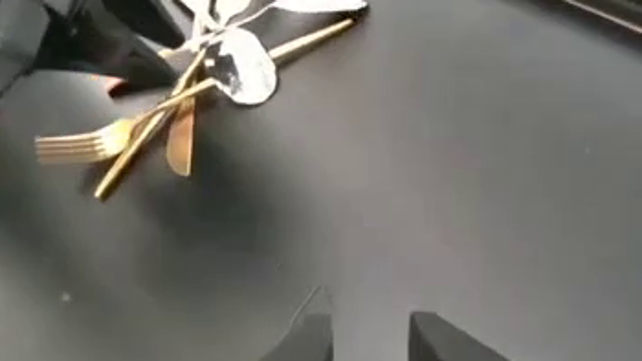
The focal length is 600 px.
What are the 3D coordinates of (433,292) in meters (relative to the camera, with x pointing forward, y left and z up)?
(0.227, -0.043, -0.043)

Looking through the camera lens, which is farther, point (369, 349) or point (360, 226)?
point (360, 226)

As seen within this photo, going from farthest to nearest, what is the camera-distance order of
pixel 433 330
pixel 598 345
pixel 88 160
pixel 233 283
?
1. pixel 88 160
2. pixel 233 283
3. pixel 598 345
4. pixel 433 330

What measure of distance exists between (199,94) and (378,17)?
4.48 inches

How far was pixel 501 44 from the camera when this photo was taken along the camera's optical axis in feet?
1.017

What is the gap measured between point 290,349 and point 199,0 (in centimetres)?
36.7

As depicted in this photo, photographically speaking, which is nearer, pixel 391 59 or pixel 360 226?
pixel 360 226

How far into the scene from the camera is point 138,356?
0.813 ft

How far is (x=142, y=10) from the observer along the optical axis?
1.175ft

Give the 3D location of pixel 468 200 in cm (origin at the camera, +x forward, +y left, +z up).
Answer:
(25.1, -6.2, -0.9)

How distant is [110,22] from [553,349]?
259 mm

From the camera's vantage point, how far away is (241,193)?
295 mm

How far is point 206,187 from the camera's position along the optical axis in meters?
0.306

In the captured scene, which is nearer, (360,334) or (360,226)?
(360,334)

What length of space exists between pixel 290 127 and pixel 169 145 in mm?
71

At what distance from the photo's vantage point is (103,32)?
0.308 meters

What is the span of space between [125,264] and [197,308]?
0.052 meters

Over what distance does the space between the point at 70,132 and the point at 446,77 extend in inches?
9.04

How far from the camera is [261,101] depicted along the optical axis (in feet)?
1.105

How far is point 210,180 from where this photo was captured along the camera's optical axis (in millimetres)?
308

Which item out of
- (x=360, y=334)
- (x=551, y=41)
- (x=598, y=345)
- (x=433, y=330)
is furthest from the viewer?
(x=551, y=41)

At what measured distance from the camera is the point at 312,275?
0.249 m

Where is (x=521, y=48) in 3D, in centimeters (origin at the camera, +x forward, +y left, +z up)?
(30.3, -9.9, 6.5)
